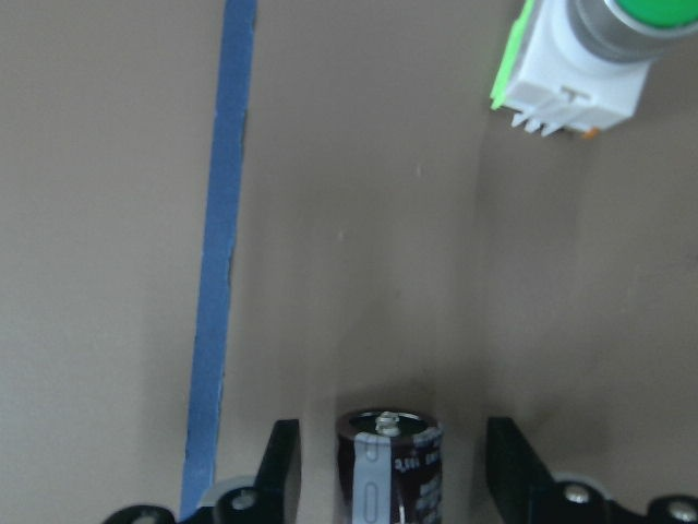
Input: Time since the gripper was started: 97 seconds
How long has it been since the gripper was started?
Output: It has been 97 seconds since the gripper was started.
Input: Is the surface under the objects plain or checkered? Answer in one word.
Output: Plain
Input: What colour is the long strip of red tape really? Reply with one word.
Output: Blue
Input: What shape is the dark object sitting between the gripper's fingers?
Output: It is a cylinder.
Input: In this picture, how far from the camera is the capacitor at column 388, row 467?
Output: The capacitor at column 388, row 467 sits about 128 mm away.
